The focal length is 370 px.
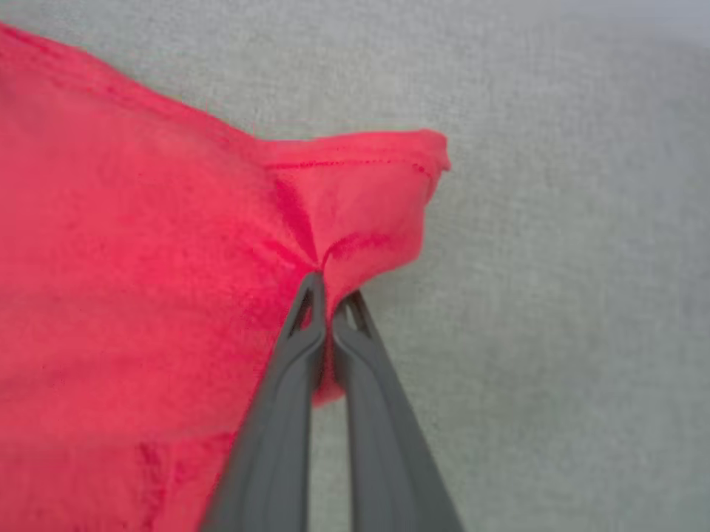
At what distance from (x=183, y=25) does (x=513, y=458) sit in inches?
10.59

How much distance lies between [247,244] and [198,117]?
0.069 metres

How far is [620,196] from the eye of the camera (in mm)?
197

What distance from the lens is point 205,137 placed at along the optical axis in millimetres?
172

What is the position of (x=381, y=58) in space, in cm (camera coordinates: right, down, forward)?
(1.4, -10.9, 18.8)

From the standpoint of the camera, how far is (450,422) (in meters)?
0.168

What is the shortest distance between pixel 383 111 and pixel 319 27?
59 mm

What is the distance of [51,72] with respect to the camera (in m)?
0.166

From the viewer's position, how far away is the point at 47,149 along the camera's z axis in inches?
6.39

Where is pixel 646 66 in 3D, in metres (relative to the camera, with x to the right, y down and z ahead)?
(0.173, -0.119, 0.219)

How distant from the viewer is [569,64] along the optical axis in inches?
8.17

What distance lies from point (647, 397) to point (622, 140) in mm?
135

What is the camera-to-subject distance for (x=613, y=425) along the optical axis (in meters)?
0.182

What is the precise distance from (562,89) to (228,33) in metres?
0.182

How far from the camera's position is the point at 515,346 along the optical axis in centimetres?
17.7

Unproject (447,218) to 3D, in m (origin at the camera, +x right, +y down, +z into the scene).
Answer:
(0.044, -0.023, 0.179)

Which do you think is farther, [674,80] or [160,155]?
[674,80]

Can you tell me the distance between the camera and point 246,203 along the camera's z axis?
0.169 m

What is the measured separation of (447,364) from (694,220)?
6.37 inches

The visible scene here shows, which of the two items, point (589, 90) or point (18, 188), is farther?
point (589, 90)

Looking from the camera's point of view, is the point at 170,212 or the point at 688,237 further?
the point at 688,237
